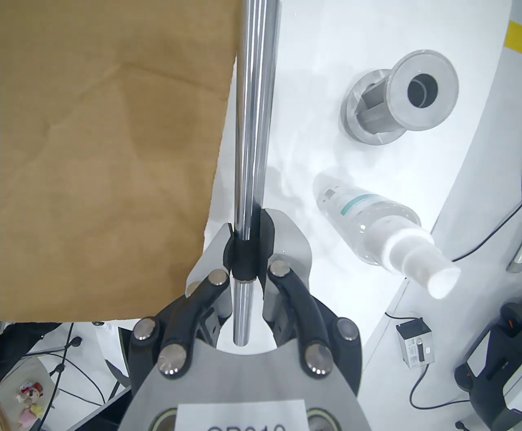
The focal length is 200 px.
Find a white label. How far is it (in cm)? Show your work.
Position in the image: (272, 415)
Opposite edges: (176, 415), (306, 415)
Size in pixels = 306 - 176 = 130 px
Real size ~ 3.2 cm
Depth = focal length * real size / size in pixels = 200 * 3.2 / 130 = 4.9 cm
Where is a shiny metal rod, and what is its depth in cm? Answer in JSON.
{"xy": [259, 15], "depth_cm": 7.0}
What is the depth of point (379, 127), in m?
0.14
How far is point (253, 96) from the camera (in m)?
0.08
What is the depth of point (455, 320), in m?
0.85
